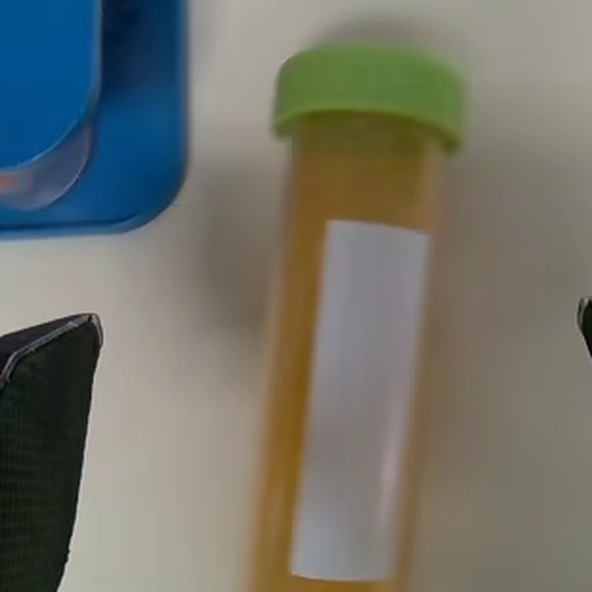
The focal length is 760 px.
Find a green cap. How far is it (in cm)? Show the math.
Location: (409, 84)
Edges: (278, 85), (465, 102)
Span in the image = √((465 − 278)² + (102 − 85)²) = 188 px
Physical span ≈ 3.1 cm
Depth = focal length × physical span ÷ span in the image = 760 × 3.1 ÷ 188 = 12.5 cm
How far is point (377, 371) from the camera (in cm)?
12.1
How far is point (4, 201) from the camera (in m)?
0.151
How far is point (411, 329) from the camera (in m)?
0.124
